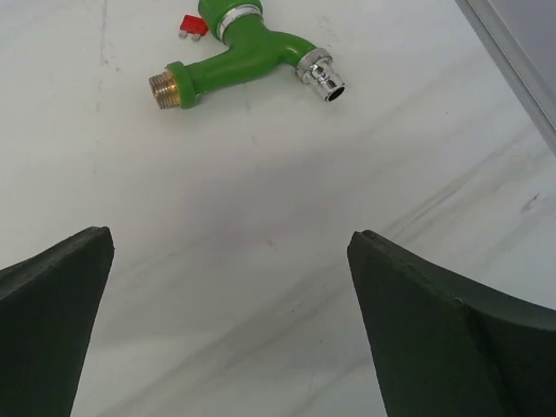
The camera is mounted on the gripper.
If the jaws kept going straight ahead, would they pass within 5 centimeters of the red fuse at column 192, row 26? yes
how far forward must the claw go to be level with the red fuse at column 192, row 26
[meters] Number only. 0.185
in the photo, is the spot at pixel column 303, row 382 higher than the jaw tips no
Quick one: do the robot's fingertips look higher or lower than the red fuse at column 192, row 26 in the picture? lower
